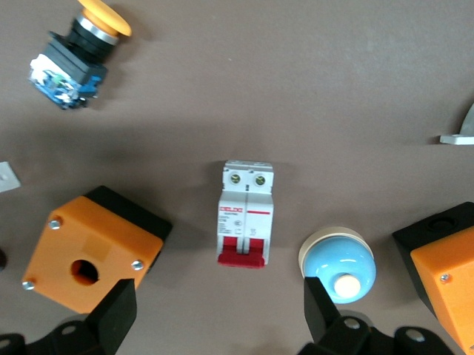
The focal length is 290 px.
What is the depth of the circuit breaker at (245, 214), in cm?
18.5
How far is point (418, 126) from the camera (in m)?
0.226
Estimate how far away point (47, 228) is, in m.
0.198
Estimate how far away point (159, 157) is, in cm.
24.6
